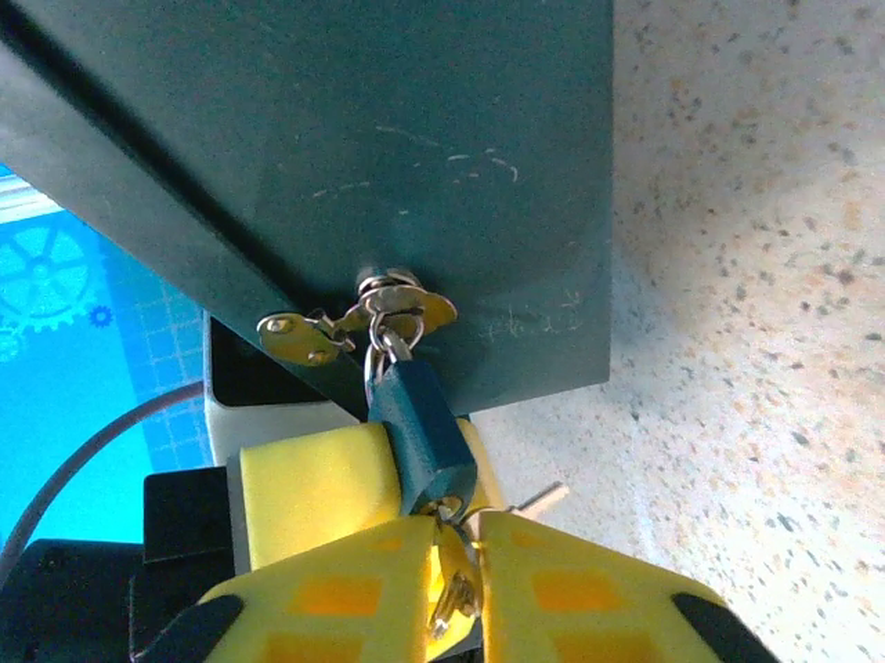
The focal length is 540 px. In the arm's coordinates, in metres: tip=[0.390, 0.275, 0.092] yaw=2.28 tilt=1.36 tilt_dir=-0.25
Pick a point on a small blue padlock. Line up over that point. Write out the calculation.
Small blue padlock: at (407, 399)
Going straight down, the gripper lands at: (453, 537)
Error right in the picture ~ -0.021 m
Error up in the picture ~ 0.014 m
Picture right, in the arm's axes = (cos(yaw), sin(yaw)) = (cos(2.28), sin(2.28)) = (-0.651, 0.759)
Picture up, in the arm's axes = (-sin(yaw), cos(yaw)) = (-0.759, -0.651)
Move = error right * picture right + error up * picture up = -0.021 * (-0.651, 0.759) + 0.014 * (-0.759, -0.651) = (0.003, -0.025) m
Goal = tip + move = (0.390, 0.275) + (0.003, -0.025) = (0.393, 0.250) m
Distance to move = sqrt(0.003**2 + (-0.025)**2) = 0.025 m
Already lined up (within 0.02 m)? 0.025 >= 0.02, so no
